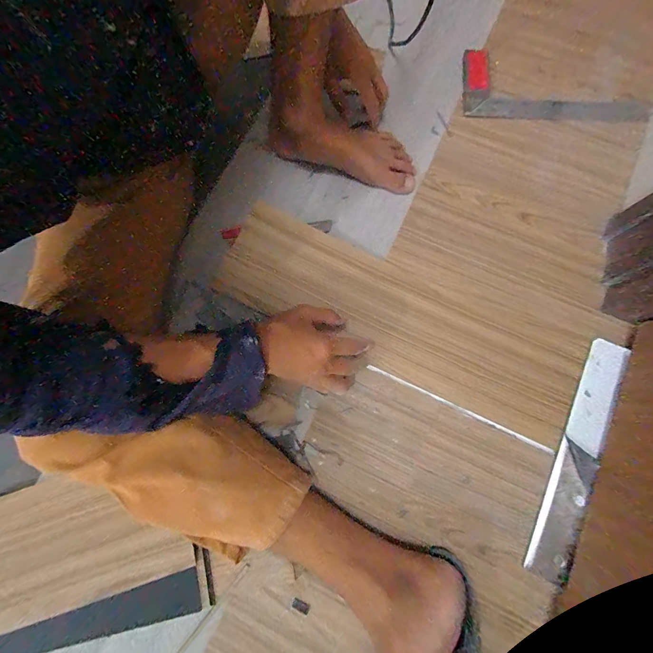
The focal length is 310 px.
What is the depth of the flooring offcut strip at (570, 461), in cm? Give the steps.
Endpoints: (610, 342), (543, 577)
Physical span ≈ 32.7 cm
Apparent span = √((610 − 543)² + (577 − 342)²) = 244 px
Distance = focal length × physical span ÷ apparent span = 310 × 32.7 ÷ 244 = 41.5 cm
